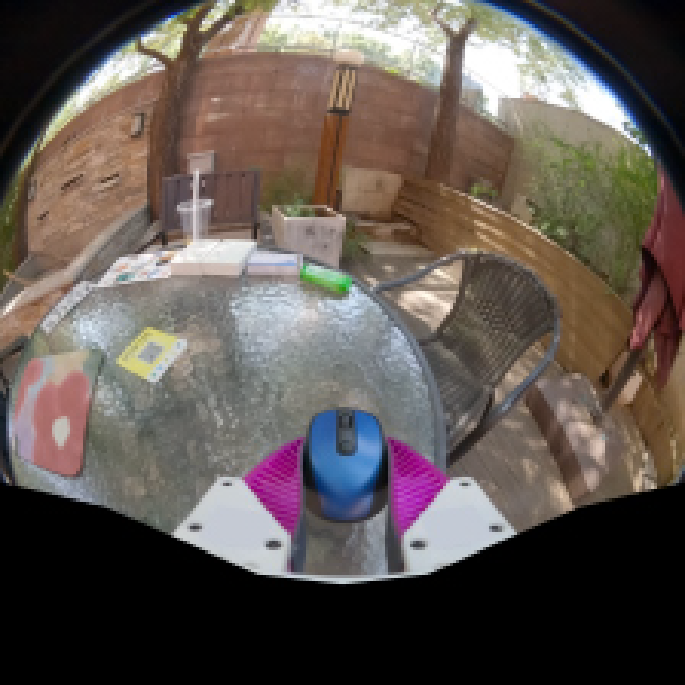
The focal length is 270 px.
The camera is 24.0 centimeters above the table.
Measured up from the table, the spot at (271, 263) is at 1.8 centimeters.
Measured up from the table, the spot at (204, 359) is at 0.0 centimeters.
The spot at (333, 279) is 1.5 centimeters above the table.
